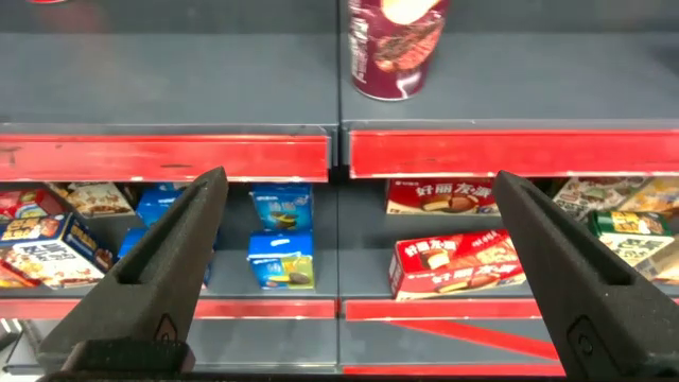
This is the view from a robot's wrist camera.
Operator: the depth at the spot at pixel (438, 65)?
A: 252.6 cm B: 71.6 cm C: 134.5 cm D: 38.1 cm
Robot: D
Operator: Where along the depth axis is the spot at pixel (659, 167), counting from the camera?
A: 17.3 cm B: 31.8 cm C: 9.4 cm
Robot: B
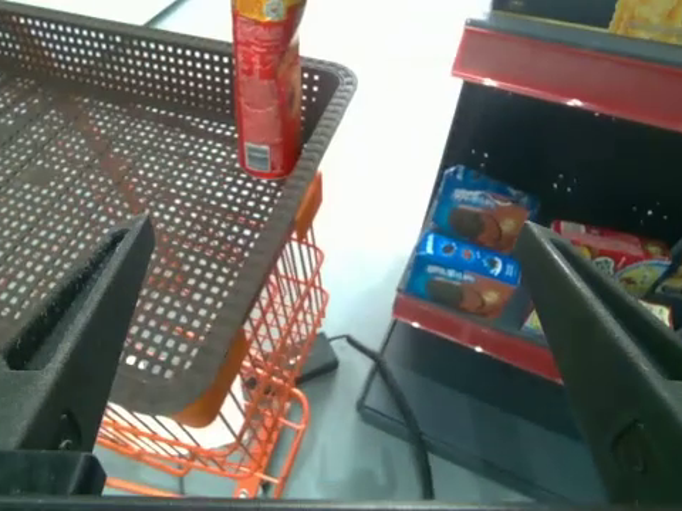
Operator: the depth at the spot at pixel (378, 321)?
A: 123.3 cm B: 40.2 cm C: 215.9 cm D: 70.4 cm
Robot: A
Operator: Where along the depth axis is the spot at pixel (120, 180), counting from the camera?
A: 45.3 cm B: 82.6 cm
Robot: A
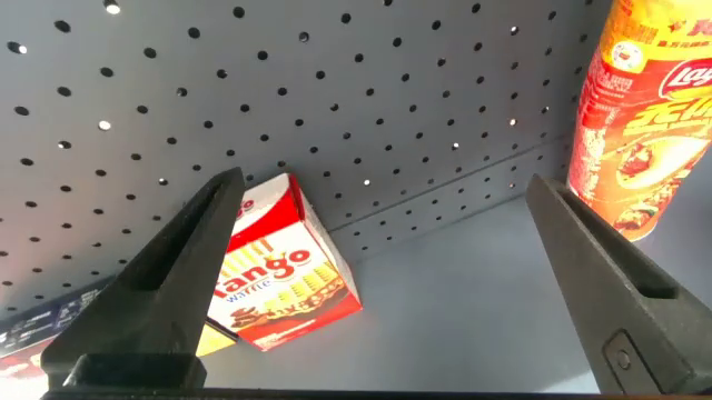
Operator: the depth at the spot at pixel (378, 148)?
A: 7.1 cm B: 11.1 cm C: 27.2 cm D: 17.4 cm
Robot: C
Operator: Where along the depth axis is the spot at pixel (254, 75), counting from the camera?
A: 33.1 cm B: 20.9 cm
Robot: B
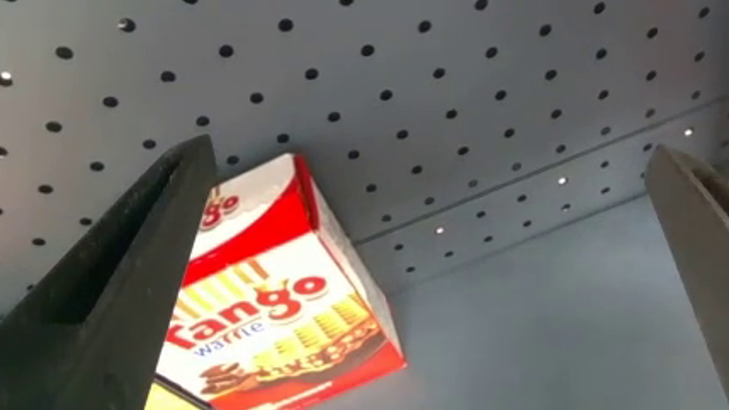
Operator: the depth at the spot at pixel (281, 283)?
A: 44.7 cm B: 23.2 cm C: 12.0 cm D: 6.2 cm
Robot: B
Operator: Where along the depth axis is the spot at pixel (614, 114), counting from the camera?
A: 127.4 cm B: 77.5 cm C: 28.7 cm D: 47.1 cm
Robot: C
